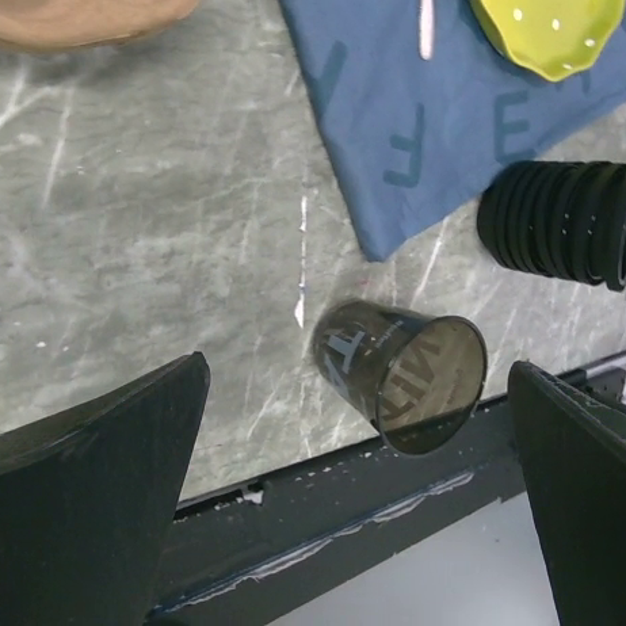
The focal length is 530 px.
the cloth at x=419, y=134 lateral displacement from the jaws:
3.2 cm right
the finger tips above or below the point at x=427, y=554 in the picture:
above
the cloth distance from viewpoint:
36.5 cm
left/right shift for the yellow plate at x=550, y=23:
13.9 cm right
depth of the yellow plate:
41.5 cm
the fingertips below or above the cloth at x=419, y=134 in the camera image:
below
